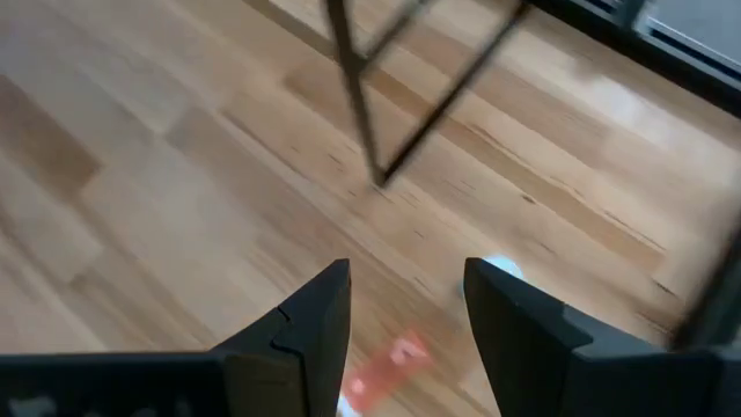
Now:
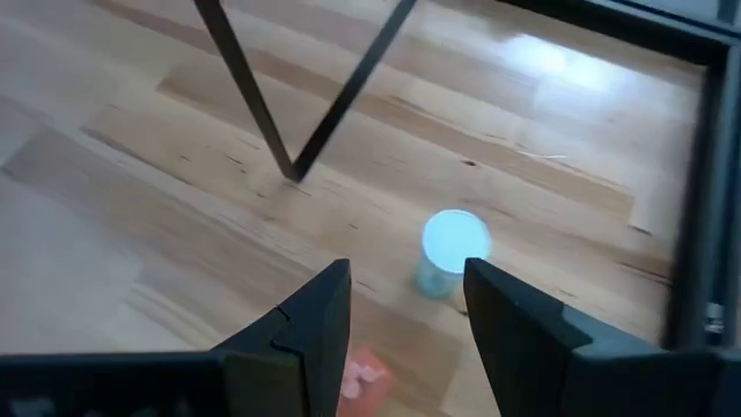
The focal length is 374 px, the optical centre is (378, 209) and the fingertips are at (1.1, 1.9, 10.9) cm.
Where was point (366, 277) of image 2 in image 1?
[423, 277]
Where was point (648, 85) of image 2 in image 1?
[717, 152]
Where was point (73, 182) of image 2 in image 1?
[212, 154]
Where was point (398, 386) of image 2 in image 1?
[432, 363]
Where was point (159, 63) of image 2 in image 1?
[284, 61]
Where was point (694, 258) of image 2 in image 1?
[698, 324]
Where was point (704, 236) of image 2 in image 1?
[714, 308]
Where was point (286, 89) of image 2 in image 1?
[383, 102]
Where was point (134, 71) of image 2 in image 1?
[263, 65]
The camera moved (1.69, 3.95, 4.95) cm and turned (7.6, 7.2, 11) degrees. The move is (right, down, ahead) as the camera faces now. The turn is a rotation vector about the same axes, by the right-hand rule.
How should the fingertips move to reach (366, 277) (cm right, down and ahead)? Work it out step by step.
Same point in image 1: (423, 277)
Lens distortion: small
Corrected for the turn = (423, 277) rotated by (-7.6, -7.2, -11) degrees = (394, 323)
Shift in y = 323 - 277 = 46 px
Pixels from centre = 323 - 209 = 114 px
Depth = (focal length * move down - pixels from centre * move ahead) / shift = (374 * 3.95 - 114 * 4.95) / 46 = (1477.3 - 564.3) / 46 = 913 / 46 = 19.8 cm
Right of the camera = (x - centre x) * depth / focal length = (366 - 378) * 19.8 / 374 = -0.6 cm
Down from the camera = (y - centre y) * depth / focal length = (277 - 209) * 19.8 / 374 = 3.6 cm
Offset = (right, down, depth) - fingertips = (-0.6, 3.6, 19.8) - (1.1, 1.9, 10.9) = (-1.7, 1.7, 8.9) cm
Between the fingers? no
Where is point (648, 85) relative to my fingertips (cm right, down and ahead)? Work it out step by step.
Same point in image 1: (717, 152)
Lens distortion: small
Corrected for the turn = (717, 152) rotated by (-7.6, -7.2, -11) degrees = (624, 153)
Shift in y = 153 - 85 = 68 px
Pixels from centre = 153 - 209 = -56 px
Depth = (focal length * move down - pixels from centre * move ahead) / shift = (374 * 3.95 - (-56) * 4.95) / 68 = (1477.3 - (-277.2)) / 68 = 1754.5 / 68 = 25.8 cm
Right of the camera ~ 18.9 cm
Down from the camera ~ -8.8 cm
Offset = (right, down, depth) - fingertips = (18.9, -8.8, 25.8) - (1.1, 1.9, 10.9) = (17.8, -10.7, 14.9) cm
Between the fingers? no
